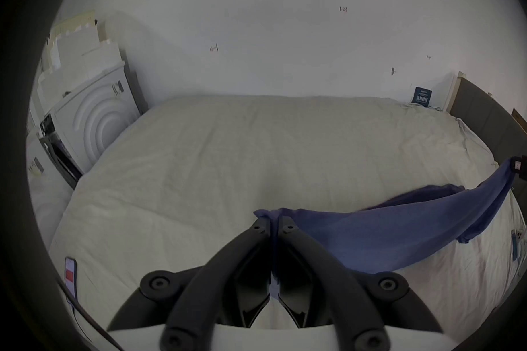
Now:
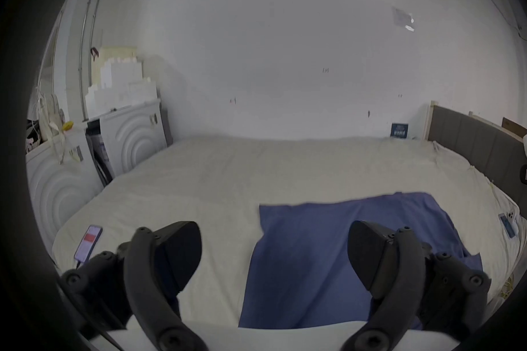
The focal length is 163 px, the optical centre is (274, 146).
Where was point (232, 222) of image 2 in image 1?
hidden
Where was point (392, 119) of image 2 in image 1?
[416, 82]
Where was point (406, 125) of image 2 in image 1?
[430, 92]
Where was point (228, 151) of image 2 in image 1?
[209, 119]
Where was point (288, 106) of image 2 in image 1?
[291, 53]
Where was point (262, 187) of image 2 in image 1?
[258, 189]
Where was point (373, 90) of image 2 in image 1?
[401, 44]
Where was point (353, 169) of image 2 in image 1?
[385, 152]
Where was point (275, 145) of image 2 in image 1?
[274, 106]
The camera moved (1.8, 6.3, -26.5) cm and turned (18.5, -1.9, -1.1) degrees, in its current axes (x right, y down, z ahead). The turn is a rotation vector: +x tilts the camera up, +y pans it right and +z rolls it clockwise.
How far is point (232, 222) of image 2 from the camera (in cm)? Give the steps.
Match in image 1: hidden, so can't triangulate
Depth by eye ~ 42.5 cm
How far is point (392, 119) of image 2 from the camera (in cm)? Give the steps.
Match in image 1: (416, 82)
Lens distortion: too large to triangulate
Depth by eye ~ 103.6 cm
